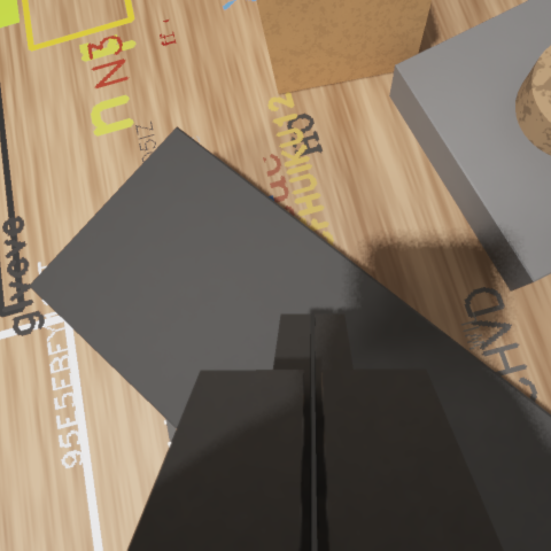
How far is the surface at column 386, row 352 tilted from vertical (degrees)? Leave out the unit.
90

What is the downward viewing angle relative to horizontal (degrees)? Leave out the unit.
75

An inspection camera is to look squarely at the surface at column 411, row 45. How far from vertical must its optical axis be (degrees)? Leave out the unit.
90

